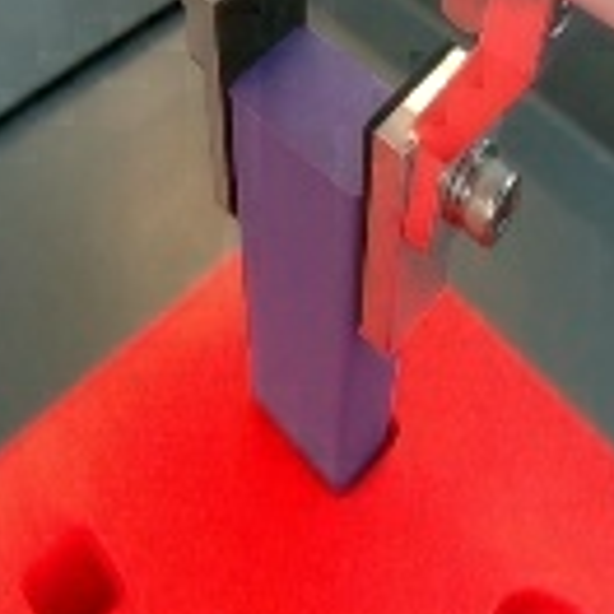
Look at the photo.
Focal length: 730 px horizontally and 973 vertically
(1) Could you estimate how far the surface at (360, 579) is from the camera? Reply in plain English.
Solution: The range from the camera to the surface at (360, 579) is 16.5 centimeters.
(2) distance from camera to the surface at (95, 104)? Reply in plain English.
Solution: The surface at (95, 104) sits 31.5 centimeters from the camera.
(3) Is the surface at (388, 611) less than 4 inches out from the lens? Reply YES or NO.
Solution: NO.
